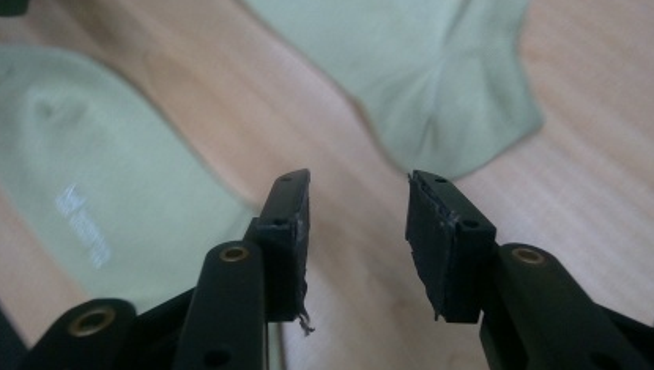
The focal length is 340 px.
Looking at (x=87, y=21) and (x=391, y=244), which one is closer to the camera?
(x=391, y=244)

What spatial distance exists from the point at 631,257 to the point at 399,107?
117mm

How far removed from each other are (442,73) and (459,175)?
0.051 m

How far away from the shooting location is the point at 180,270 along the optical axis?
0.148m

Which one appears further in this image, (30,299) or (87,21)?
(87,21)

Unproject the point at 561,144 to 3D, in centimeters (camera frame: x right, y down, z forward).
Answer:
(10.7, -1.9, 15.5)

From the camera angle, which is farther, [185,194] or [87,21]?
[87,21]

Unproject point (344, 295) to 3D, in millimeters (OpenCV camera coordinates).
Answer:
(7, 47, 146)

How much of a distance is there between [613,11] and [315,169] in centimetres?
16.5

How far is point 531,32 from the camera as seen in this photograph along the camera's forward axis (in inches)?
6.57

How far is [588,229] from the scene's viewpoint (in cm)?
14.7

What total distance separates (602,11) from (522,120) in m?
0.072

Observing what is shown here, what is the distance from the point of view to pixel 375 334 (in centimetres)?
14.2

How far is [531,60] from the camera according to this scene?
0.164 metres

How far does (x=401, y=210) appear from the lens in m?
0.152

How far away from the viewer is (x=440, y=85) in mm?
164

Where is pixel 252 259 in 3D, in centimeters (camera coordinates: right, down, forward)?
(-1.5, 1.5, 7.0)

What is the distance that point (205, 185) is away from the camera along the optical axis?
15.8 cm

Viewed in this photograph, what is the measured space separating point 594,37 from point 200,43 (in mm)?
195

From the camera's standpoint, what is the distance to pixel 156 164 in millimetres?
161

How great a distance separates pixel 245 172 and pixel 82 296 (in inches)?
3.59
